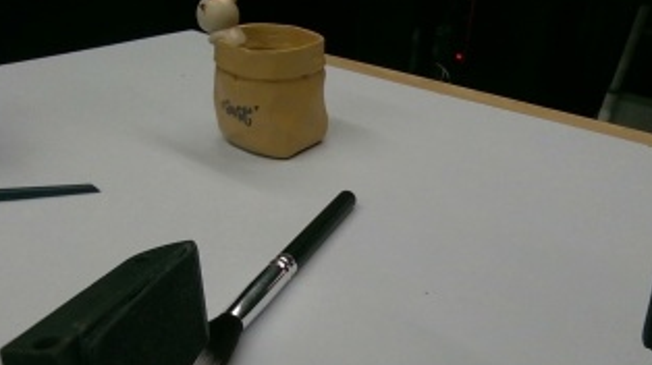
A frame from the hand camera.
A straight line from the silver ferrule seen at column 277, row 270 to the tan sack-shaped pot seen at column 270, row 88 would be 14.5cm long.
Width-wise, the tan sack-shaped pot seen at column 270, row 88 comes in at 7.7cm.
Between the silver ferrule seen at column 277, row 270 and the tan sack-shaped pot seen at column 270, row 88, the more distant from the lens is the tan sack-shaped pot.
